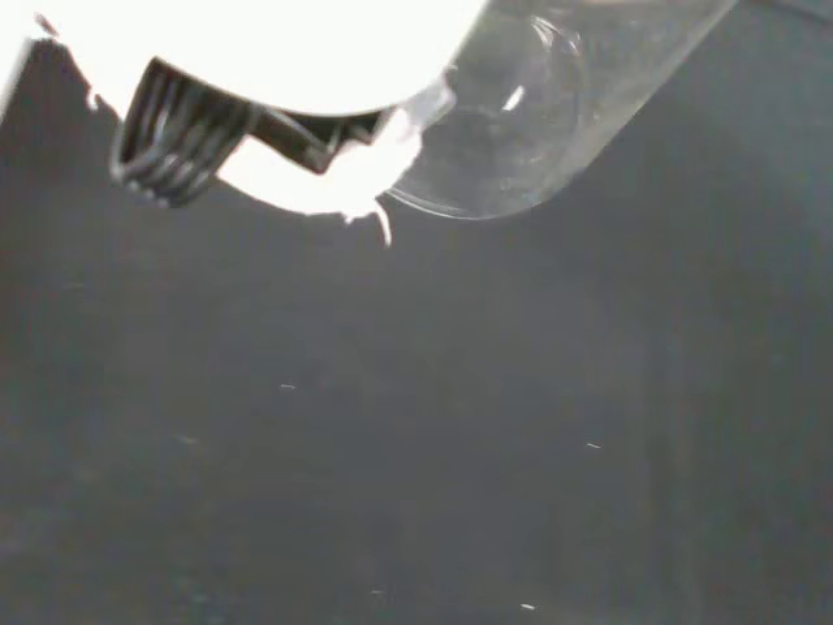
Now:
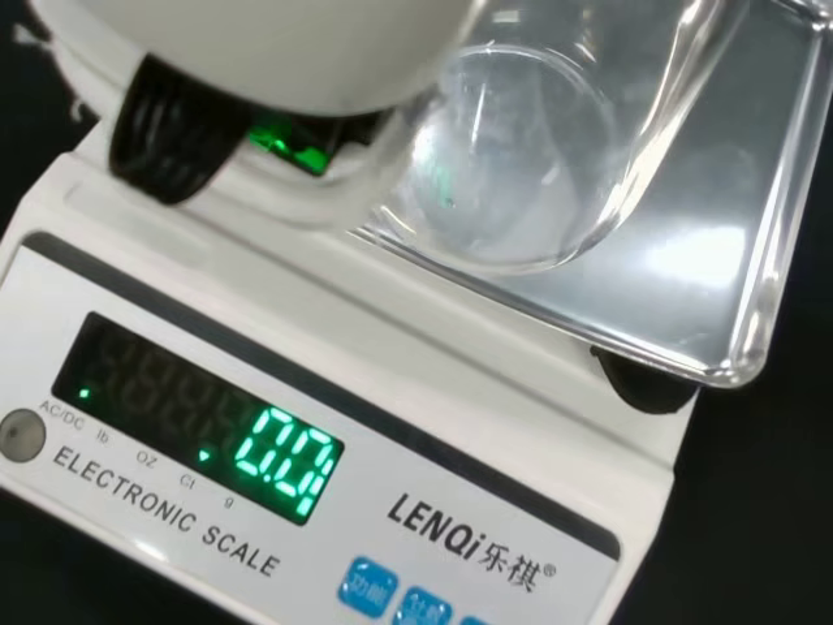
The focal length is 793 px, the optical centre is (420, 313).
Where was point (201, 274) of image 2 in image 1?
out of view
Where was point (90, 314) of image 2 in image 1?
out of view
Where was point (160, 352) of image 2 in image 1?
out of view
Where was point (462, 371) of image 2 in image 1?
out of view
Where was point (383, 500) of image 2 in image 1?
out of view
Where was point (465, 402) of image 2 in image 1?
out of view
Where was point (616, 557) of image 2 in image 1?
out of view
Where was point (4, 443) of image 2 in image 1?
out of view
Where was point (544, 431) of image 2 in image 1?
out of view
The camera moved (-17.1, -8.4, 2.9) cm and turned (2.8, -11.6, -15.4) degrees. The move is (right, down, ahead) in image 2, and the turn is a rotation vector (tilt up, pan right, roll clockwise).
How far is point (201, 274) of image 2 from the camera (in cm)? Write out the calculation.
Match in image 1: out of view, so can't triangulate
Estimated depth ≈ 21.4 cm
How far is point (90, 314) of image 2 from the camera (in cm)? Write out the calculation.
Match in image 1: out of view, so can't triangulate
Estimated depth ≈ 20.6 cm
